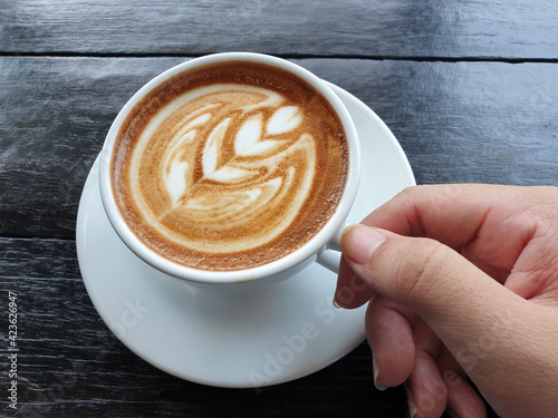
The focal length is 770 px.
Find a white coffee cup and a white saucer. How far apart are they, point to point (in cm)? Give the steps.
White coffee cup: pixel (271, 269), depth ≈ 29.2 cm
White saucer: pixel (223, 316), depth ≈ 32.3 cm
Difference across the image ≈ 3.0 cm
Depth difference = 32.3 − 29.2 = 3.1 cm
Total distance = √(difference across the image² + depth difference²) = √(3.0² + 3.1²) = 4.3 cm
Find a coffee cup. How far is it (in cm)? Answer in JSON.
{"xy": [231, 171], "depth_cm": 31.5}
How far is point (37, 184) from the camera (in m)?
0.372
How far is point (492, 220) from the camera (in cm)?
31.7
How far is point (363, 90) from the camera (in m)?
0.386
